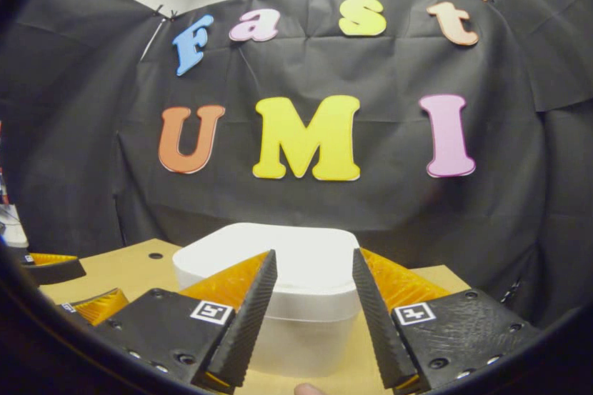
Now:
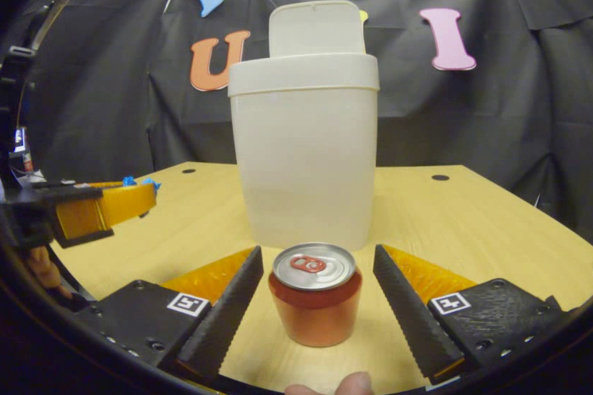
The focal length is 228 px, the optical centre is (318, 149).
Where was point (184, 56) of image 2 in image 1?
[155, 121]
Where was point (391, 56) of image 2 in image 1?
[382, 160]
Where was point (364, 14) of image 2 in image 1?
[355, 102]
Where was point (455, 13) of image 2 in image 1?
[460, 100]
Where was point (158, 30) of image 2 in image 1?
[133, 82]
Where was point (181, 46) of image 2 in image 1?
[153, 108]
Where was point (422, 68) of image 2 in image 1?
[414, 176]
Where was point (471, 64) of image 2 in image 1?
[469, 168]
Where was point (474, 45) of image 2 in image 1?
[474, 140]
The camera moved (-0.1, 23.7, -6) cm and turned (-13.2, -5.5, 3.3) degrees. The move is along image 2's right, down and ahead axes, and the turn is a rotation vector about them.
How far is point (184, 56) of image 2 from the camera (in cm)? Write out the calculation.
In image 1: (155, 121)
Lens distortion: too large to triangulate
Depth by eye ≈ 91.4 cm
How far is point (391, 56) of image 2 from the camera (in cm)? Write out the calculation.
In image 1: (382, 160)
Lens distortion: too large to triangulate
Depth by eye ≈ 72.3 cm
